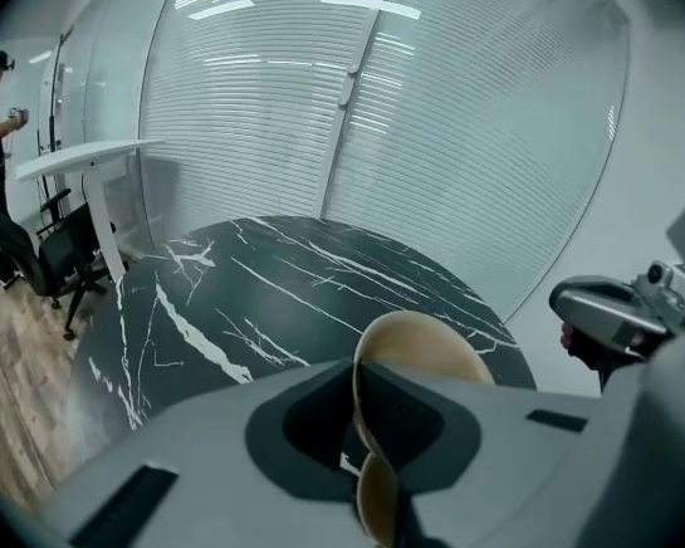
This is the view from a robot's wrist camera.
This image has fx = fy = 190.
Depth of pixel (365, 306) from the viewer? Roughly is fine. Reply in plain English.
Pixel (365, 306) sits about 329 mm away.
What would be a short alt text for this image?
Gripper holding a tan object over a marble-patterned table
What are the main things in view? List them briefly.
dark round table, tan curved object, white desk, black office chair, glass panels with blinds, part of a person
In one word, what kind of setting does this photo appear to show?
office
